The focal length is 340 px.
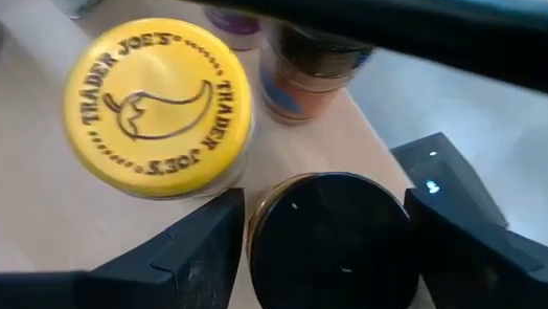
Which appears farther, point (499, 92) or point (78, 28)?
point (499, 92)

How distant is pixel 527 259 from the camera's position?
5.9 centimetres

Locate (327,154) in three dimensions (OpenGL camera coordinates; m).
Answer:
(0.033, 0.000, -0.201)

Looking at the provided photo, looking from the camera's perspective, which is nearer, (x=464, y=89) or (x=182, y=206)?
(x=182, y=206)

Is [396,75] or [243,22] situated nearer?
[243,22]

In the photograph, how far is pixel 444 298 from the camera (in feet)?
0.27

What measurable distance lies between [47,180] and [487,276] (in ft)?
0.67

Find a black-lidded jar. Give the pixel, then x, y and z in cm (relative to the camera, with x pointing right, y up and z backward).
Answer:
[332, 249], at (1.5, -2.4, -8.5)

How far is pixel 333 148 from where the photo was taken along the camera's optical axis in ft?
0.66

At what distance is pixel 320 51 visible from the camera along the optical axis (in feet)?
0.34

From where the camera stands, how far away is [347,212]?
8.6 centimetres

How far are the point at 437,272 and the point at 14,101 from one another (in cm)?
22.1

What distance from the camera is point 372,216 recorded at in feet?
0.28

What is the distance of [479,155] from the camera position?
1141 millimetres

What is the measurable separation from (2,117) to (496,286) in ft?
0.76

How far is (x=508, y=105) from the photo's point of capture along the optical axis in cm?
117.2

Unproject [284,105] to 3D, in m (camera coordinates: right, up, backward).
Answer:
(0.006, 0.024, -0.163)

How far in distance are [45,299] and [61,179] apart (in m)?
0.18
